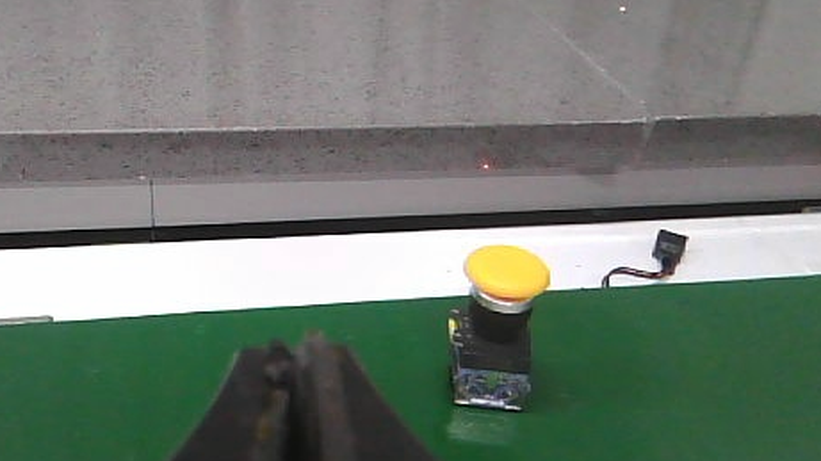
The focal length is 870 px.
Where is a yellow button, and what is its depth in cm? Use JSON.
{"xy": [510, 273], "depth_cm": 41.7}
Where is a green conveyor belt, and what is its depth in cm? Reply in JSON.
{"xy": [15, 436], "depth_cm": 39.7}
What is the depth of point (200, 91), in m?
0.661
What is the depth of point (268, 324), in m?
0.472
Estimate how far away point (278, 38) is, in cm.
76.8
